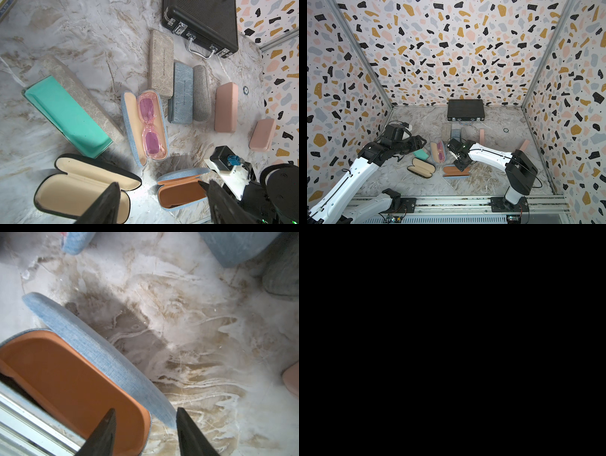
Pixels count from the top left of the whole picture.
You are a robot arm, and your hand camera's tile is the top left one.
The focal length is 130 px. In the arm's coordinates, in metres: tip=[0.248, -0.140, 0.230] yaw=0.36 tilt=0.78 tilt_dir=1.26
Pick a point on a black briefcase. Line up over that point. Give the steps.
Black briefcase: pixel (200, 21)
Spot straight below the gripper: (112, 151)
Offset right in the picture ≈ 0.217 m
Offset up in the picture ≈ 0.340 m
Picture right, in the arm's axes = (cos(yaw), sin(yaw)) = (cos(0.36), sin(0.36)) = (0.936, 0.352)
Picture up, in the arm's axes = (-sin(yaw), cos(yaw)) = (-0.352, 0.936)
Move = offset right × picture right + offset up × picture up = 0.217 × (0.936, 0.352) + 0.340 × (-0.352, 0.936) = (0.083, 0.395) m
Target = tip + move = (0.248, -0.140) + (0.083, 0.395) = (0.331, 0.255) m
Length of the move = √(0.083² + 0.395²) = 0.404 m
Lined up before the move (within 0.02 m)? 0.404 ≥ 0.02, so no
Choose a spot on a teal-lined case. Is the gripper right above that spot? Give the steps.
Teal-lined case: pixel (64, 112)
Spot straight below the gripper: (112, 151)
Offset right in the picture ≈ -0.090 m
Offset up in the picture ≈ 0.075 m
Picture right, in the arm's axes = (cos(yaw), sin(yaw)) = (cos(0.36), sin(0.36)) = (0.936, 0.352)
Picture up, in the arm's axes = (-sin(yaw), cos(yaw)) = (-0.352, 0.936)
Move = offset right × picture right + offset up × picture up = -0.090 × (0.936, 0.352) + 0.075 × (-0.352, 0.936) = (-0.111, 0.039) m
Target = tip + move = (0.248, -0.140) + (-0.111, 0.039) = (0.137, -0.101) m
Length of the move = √((-0.111)² + 0.039²) = 0.118 m
Lined up (within 0.02 m)? 0.118 ≥ 0.02, so no
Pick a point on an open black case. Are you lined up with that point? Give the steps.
Open black case: pixel (80, 187)
Spot straight below the gripper: (112, 151)
Offset right in the picture ≈ -0.057 m
Offset up in the picture ≈ -0.062 m
Picture right, in the arm's axes = (cos(yaw), sin(yaw)) = (cos(0.36), sin(0.36)) = (0.936, 0.352)
Picture up, in the arm's axes = (-sin(yaw), cos(yaw)) = (-0.352, 0.936)
Move = offset right × picture right + offset up × picture up = -0.057 × (0.936, 0.352) + (-0.062) × (-0.352, 0.936) = (-0.032, -0.078) m
Target = tip + move = (0.248, -0.140) + (-0.032, -0.078) = (0.216, -0.218) m
Length of the move = √((-0.032)² + (-0.078)²) = 0.084 m
Lined up (within 0.02 m)? 0.084 ≥ 0.02, so no
